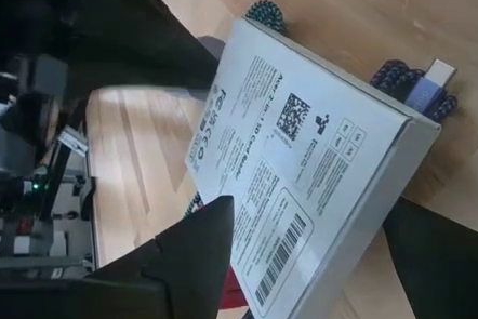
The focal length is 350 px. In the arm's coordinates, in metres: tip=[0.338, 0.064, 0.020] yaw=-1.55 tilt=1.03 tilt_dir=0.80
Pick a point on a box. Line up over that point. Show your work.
Box: pixel (310, 146)
Spot straight below the gripper: (311, 209)
Error right in the picture ≈ 0.006 m
Error up in the picture ≈ 0.017 m
Picture right, in the arm's axes = (cos(yaw), sin(yaw)) = (cos(-1.55), sin(-1.55)) = (0.021, -1.000)
Picture up, in the arm's axes = (-sin(yaw), cos(yaw)) = (1.000, 0.021)
Move = error right × picture right + error up × picture up = 0.006 × (0.021, -1.000) + 0.017 × (1.000, 0.021) = (0.017, -0.006) m
Target = tip + move = (0.338, 0.064) + (0.017, -0.006) = (0.355, 0.058) m
Length of the move = √(0.017² + (-0.006)²) = 0.018 m
Already lined up (within 0.02 m)? 0.018 < 0.02, so yes
